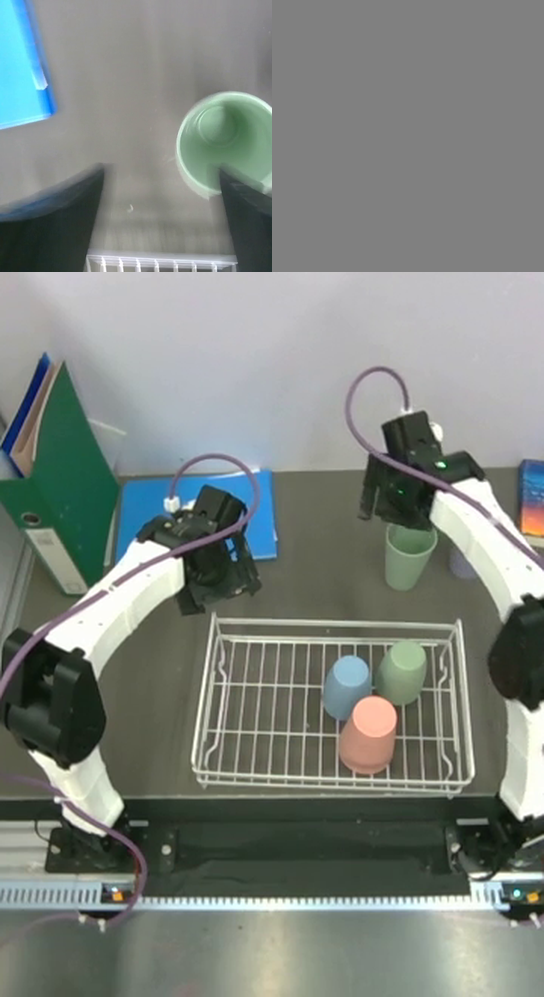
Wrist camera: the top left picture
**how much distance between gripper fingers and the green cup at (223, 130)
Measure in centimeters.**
roughly 18.0 centimeters

